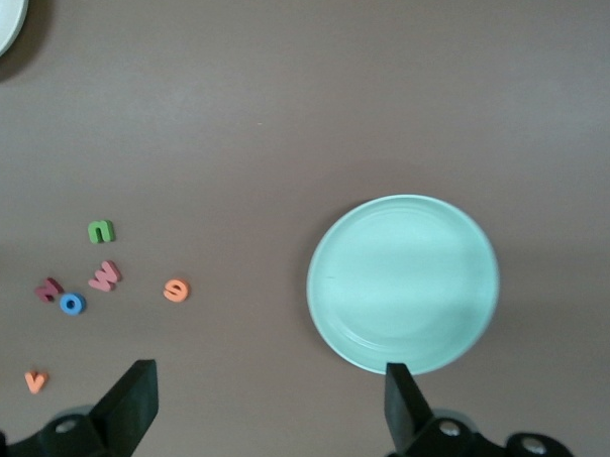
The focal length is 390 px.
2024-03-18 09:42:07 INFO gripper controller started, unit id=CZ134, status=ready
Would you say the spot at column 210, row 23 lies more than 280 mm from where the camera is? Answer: yes
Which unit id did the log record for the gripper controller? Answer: CZ134
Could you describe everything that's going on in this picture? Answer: A robot gripper's two dark jaws reach in from the bottom edge over a plain grey-brown surface. A round turquoise plate sits on the right, and a handful of colourful little letters are scattered on the left. Part of a pale, rounded object also shows in the top left corner.
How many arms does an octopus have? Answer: An octopus has eight arms.
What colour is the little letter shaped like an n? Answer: The n-shaped letter is green.
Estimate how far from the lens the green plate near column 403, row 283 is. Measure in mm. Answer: 432 mm
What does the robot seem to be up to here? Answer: Possibly picking up small letters
